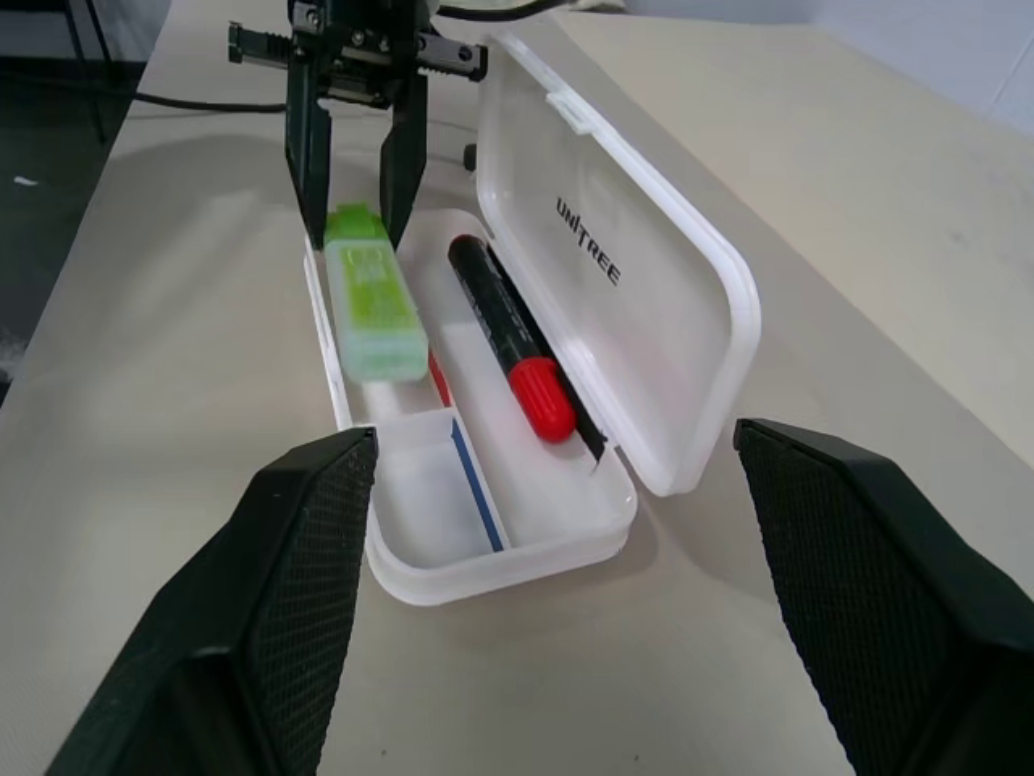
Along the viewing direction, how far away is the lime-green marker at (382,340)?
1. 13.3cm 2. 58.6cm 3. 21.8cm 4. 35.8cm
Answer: 3. 21.8cm
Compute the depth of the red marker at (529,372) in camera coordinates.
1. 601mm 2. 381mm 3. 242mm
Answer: 3. 242mm
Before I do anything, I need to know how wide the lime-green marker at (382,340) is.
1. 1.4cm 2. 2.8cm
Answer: 2. 2.8cm
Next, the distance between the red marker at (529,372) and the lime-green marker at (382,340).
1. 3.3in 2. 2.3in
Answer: 2. 2.3in
